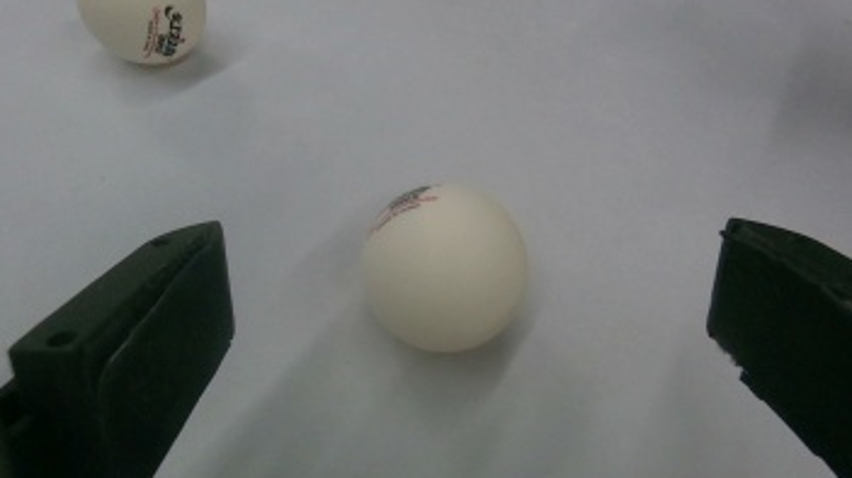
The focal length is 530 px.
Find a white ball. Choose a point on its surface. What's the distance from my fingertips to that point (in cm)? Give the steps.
Where the fingertips would meet: pixel (462, 243), depth ≈ 11.4 cm
White ball: pixel (445, 263), depth ≈ 11.2 cm
Ahead = object depth − fingertip depth = 11.2 − 11.4 = -0.2 cm
Right of the fingertips ≈ -0.4 cm
Down from the fingertips ≈ 0.4 cm
Total distance = √(ahead² + right² + down²) = √((-0.2)² + (-0.4)² + 0.4²) = 0.6 cm
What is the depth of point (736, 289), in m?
0.077
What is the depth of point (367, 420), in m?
0.122
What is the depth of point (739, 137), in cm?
21.8
